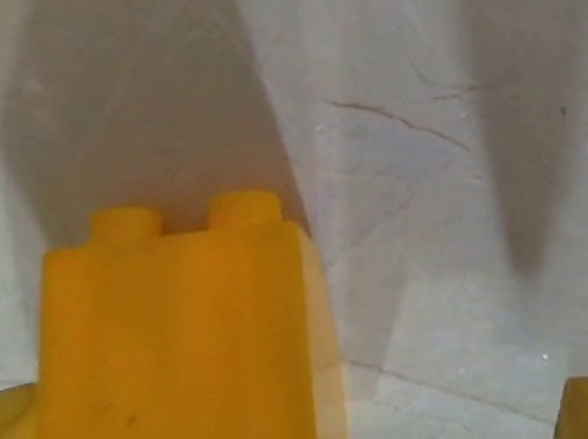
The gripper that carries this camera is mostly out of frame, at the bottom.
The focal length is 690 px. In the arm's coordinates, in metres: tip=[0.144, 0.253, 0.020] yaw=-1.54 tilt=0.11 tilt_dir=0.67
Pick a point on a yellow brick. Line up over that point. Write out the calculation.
Yellow brick: pixel (178, 368)
Spot straight below the gripper: (311, 419)
Gap right in the image: about -0.014 m
Gap up in the image: about 0.016 m
Image right, in the arm's axes = (cos(yaw), sin(yaw)) = (cos(-1.54), sin(-1.54)) = (0.031, -1.000)
Image up, in the arm's axes = (-sin(yaw), cos(yaw)) = (1.000, 0.031)
Move = gap right * image right + gap up * image up = -0.014 * (0.031, -1.000) + 0.016 * (1.000, 0.031) = (0.016, 0.014) m
Goal = tip + move = (0.144, 0.253) + (0.016, 0.014) = (0.160, 0.267) m
Distance to move = sqrt(0.016^2 + 0.014^2) = 0.021 m
Lined up already (within 0.02 m)? 0.021 >= 0.02, so no
